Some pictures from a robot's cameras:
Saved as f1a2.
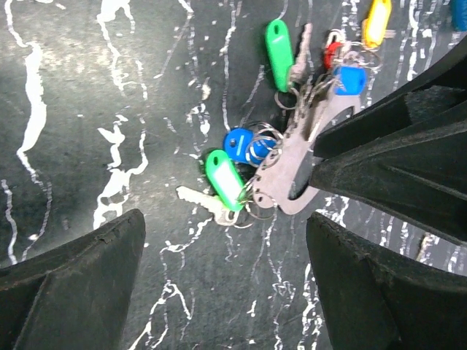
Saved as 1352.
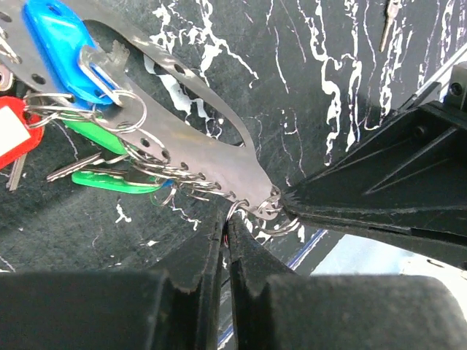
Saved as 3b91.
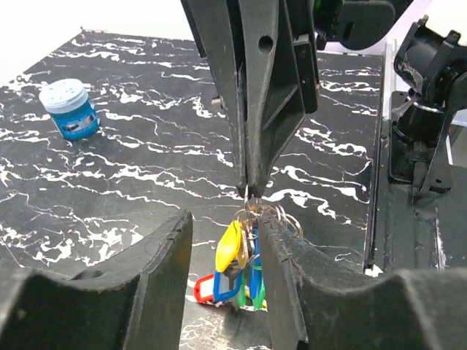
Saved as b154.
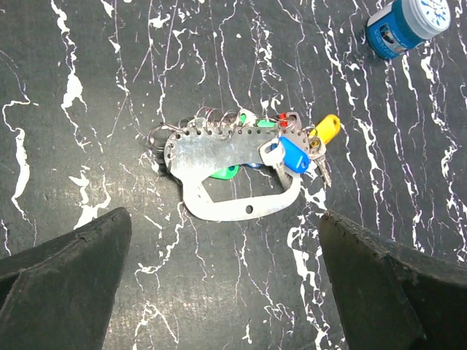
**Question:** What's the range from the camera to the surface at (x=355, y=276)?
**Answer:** 4.2 in

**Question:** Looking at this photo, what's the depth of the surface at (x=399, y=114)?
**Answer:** 16.5 in

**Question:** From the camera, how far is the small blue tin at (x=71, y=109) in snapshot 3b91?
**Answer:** 17.9 in

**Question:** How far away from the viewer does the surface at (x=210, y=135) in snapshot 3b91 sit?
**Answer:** 18.8 in

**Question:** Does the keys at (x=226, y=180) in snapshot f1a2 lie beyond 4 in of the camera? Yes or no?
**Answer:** Yes

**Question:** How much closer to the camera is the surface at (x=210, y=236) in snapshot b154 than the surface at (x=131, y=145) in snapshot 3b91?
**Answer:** 8.0 in

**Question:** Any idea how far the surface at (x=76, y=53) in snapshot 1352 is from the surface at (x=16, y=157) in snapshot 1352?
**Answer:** 2.3 in

